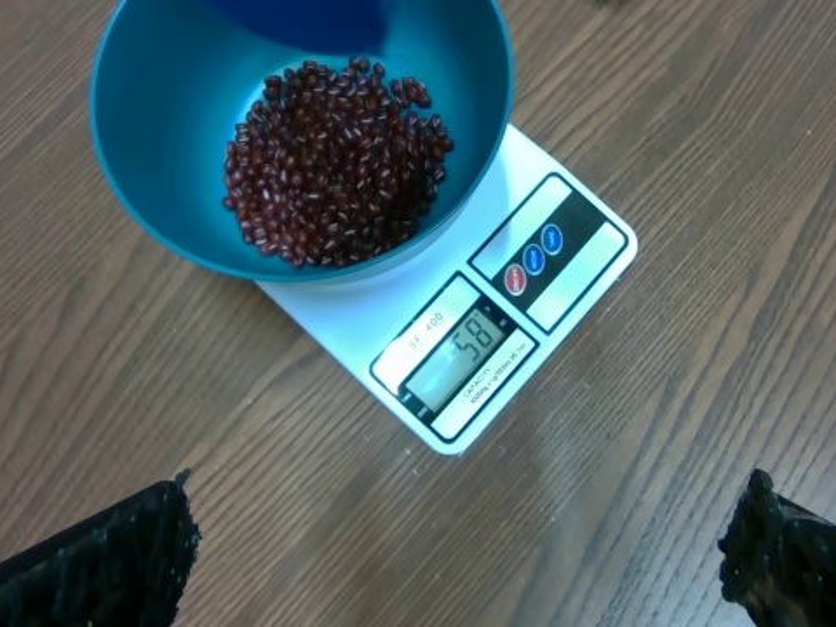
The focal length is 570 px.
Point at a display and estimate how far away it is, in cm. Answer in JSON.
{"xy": [471, 342], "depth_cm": 28.3}
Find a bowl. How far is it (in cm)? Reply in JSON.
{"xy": [183, 67], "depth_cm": 25.9}
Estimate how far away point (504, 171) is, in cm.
29.6
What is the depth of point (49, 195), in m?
0.323
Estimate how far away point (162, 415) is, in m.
0.296
